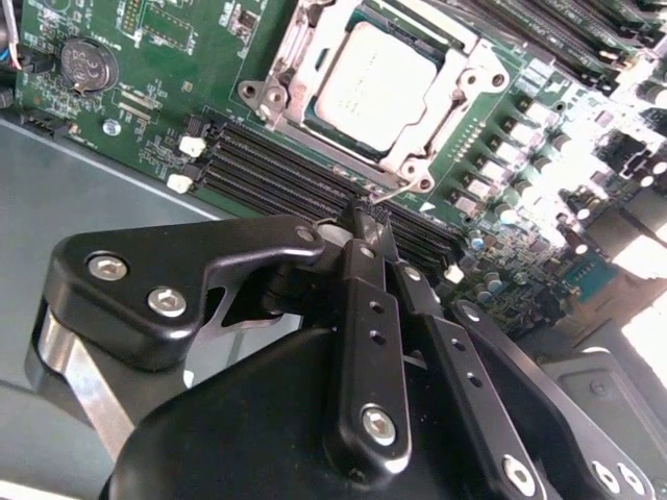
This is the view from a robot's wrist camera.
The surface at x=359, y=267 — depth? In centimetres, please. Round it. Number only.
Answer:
11
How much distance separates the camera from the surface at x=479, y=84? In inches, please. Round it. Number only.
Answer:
7
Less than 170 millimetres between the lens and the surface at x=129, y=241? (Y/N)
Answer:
Y.
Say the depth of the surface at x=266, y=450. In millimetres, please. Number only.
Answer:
59
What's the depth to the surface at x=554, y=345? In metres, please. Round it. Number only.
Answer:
0.23
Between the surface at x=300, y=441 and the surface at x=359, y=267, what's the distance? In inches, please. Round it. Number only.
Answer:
2
